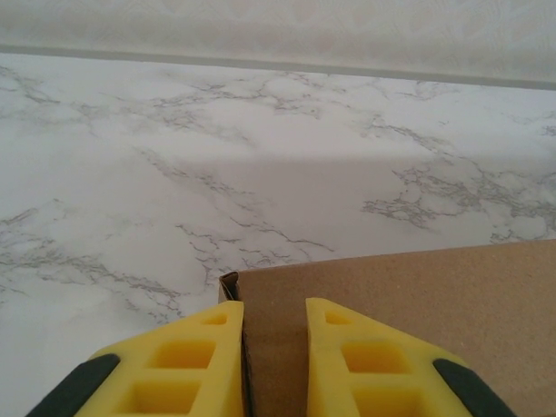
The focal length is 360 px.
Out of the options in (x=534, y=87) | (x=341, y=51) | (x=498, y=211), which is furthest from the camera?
(x=534, y=87)

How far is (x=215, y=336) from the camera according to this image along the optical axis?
0.07m

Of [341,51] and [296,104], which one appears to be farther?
[341,51]

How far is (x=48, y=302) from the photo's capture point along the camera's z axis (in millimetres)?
230

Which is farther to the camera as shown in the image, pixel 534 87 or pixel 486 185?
pixel 534 87

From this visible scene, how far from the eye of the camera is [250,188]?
299 millimetres

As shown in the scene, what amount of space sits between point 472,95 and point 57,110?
431 millimetres

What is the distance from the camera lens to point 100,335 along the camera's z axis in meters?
0.23

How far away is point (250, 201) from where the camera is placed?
292mm

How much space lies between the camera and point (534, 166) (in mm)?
365

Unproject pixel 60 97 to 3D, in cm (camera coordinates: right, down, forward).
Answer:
(-19.6, -10.0, 31.5)

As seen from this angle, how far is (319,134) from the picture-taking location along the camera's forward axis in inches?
13.40

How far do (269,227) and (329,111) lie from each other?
0.15m

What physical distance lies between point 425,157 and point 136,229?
0.27 meters

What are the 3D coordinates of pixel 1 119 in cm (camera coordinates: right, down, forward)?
(-23.4, -7.5, 29.4)

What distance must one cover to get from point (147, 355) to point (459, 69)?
1.611ft

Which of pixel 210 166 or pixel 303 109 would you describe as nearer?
pixel 210 166

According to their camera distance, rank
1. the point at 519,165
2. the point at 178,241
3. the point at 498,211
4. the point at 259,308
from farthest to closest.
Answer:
the point at 519,165 → the point at 498,211 → the point at 178,241 → the point at 259,308

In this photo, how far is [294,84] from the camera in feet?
1.21

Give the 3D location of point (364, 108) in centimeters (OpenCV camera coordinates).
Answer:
(9.0, -10.3, 36.8)

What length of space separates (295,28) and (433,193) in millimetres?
219

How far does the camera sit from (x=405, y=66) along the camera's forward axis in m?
0.43

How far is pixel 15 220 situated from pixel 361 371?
0.909 feet
